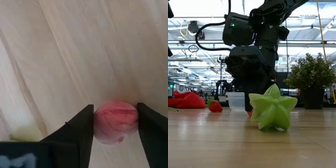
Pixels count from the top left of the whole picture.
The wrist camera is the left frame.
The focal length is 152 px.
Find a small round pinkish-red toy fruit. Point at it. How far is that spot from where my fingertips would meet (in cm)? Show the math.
Where the fingertips would meet: at (114, 110), depth ≈ 10.9 cm
Small round pinkish-red toy fruit: at (116, 122), depth ≈ 8.7 cm
Ahead = object depth - fingertip depth = 8.7 - 10.9 = -2.2 cm
Right of the fingertips ≈ -0.1 cm
Down from the fingertips ≈ 0.3 cm
Straight-line distance = √(ahead² + right² + down²) = √((-2.2)² + (-0.1)² + 0.3²) = 2.2 cm
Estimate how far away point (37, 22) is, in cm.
9.8
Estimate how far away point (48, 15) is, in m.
0.094
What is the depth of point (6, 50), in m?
0.113
